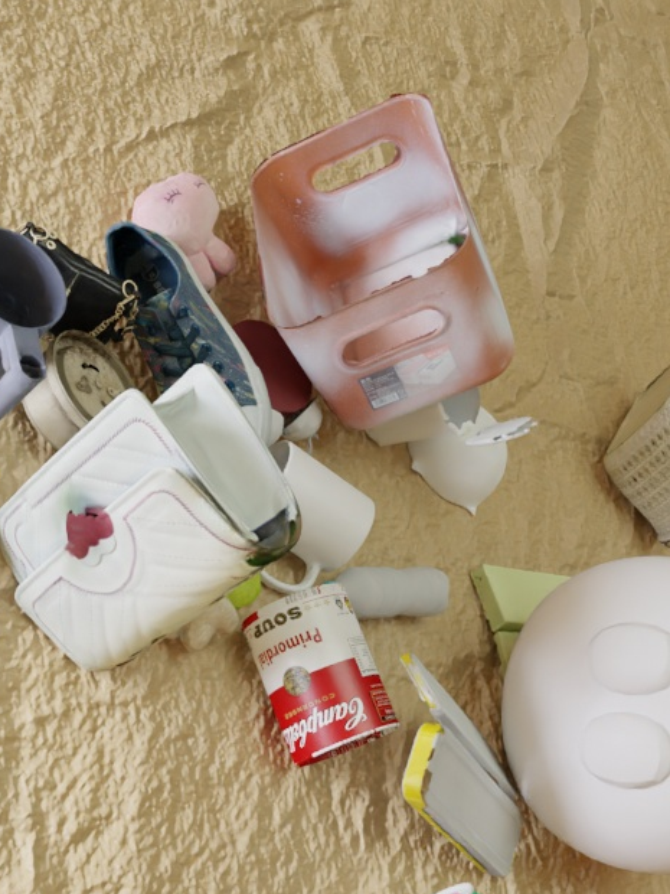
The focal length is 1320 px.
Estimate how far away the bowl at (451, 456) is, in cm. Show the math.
Edges: (500, 422), (432, 490)
Actual size ≈ 9.5 cm
Size in the image = √((500 − 432)² + (490 − 422)²) = 96 px
Depth = focal length × actual size / size in the image = 1320 × 9.5 / 96 = 130.6 cm
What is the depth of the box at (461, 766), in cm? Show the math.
Edges: (405, 654), (507, 875)
Actual size ≈ 19.2 cm
Size in the image = √((507 − 405)² + (875 − 654)²) = 243 px
Depth = focal length × actual size / size in the image = 1320 × 19.2 / 243 = 104.3 cm
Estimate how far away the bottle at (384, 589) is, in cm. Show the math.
Edges: (333, 580), (449, 580)
Actual size ≈ 9.9 cm
Size in the image = 449 − 333 = 116 px
Depth = focal length × actual size / size in the image = 1320 × 9.9 / 116 = 112.7 cm
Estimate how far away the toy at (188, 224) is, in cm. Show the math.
Edges: (146, 188), (235, 268)
Actual size ≈ 10.7 cm
Size in the image = √((235 − 146)² + (268 − 188)²) = 120 px
Depth = focal length × actual size / size in the image = 1320 × 10.7 / 120 = 117.7 cm
